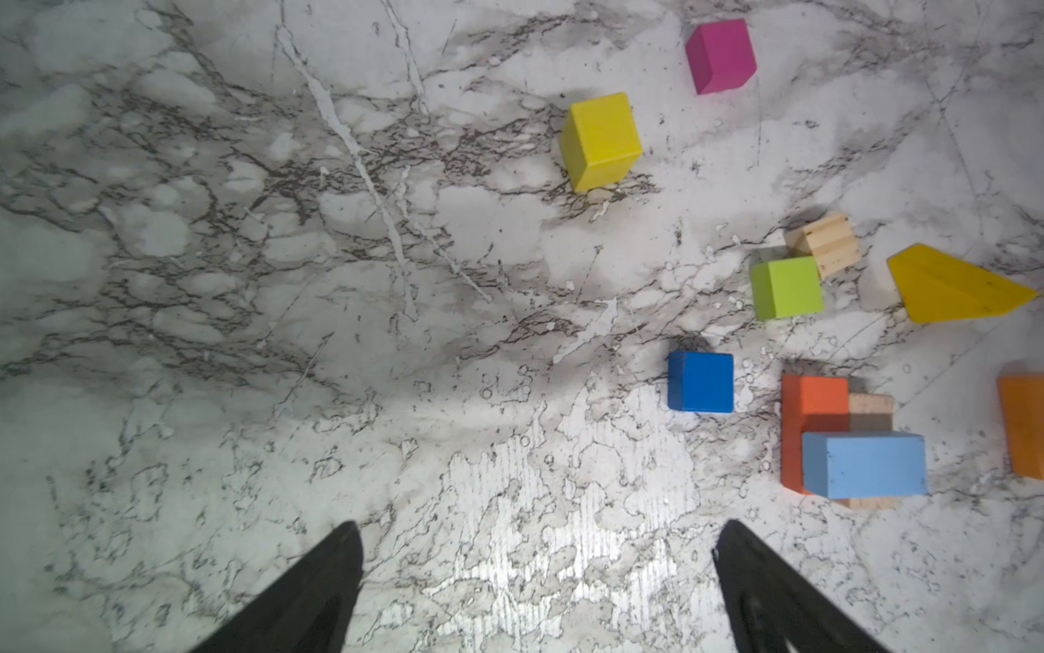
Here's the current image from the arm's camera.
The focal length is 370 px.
Which side of the tan block at (x=824, y=241), right or left, should a spoon go if it must sit between the tan block at (x=824, y=241) and the yellow cube at (x=600, y=141) in the picture?
left
In this frame rotated by 180 degrees, is the yellow cube at (x=600, y=141) to the left or right of the tan block at (x=824, y=241)?
right
If you rotated this photo by 180 degrees, would the orange block at (x=813, y=395) be the lower of the two, compared with the tan block at (x=824, y=241)?
no
